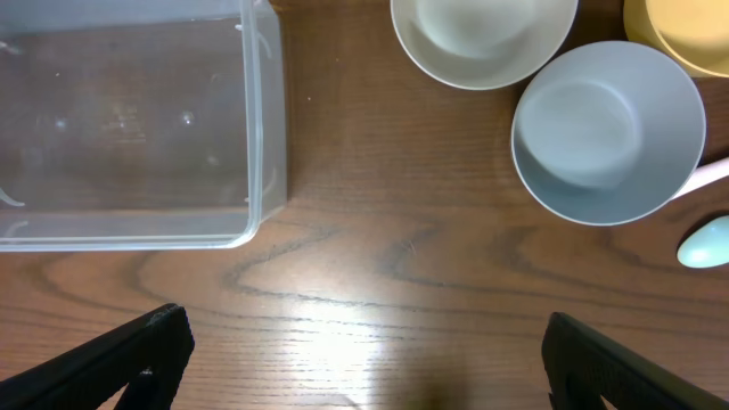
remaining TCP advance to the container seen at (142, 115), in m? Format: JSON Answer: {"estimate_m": 0.246}
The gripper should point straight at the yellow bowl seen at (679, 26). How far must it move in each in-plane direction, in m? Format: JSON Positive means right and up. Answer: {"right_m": 0.232, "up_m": 0.077}
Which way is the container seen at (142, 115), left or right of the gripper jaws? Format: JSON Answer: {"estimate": "left"}
